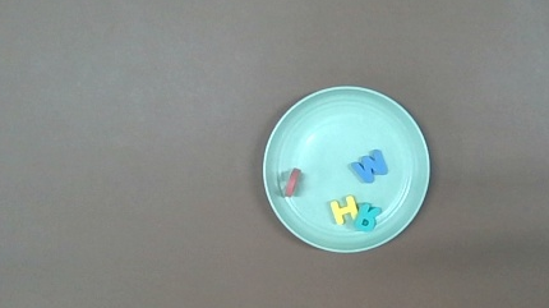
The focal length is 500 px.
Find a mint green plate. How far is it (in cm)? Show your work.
Position in the image: (333, 127)
Endpoints: (263, 169), (429, 169)
Apparent size = 429 - 263 = 166 px
Real size ≈ 20.0 cm
Depth = focal length × real size / apparent size = 500 × 20.0 / 166 = 60.2 cm
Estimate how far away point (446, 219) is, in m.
0.633
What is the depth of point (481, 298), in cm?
65.2
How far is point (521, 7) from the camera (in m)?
0.590
